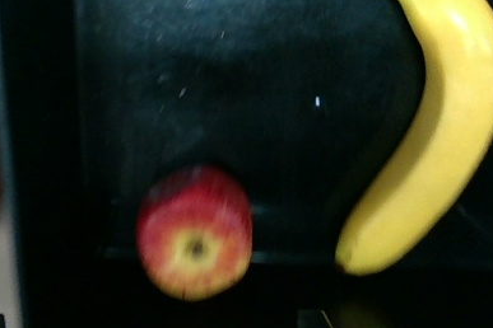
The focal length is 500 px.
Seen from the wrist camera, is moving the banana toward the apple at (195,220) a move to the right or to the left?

left

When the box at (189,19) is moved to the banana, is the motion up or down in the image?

down

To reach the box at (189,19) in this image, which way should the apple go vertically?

up

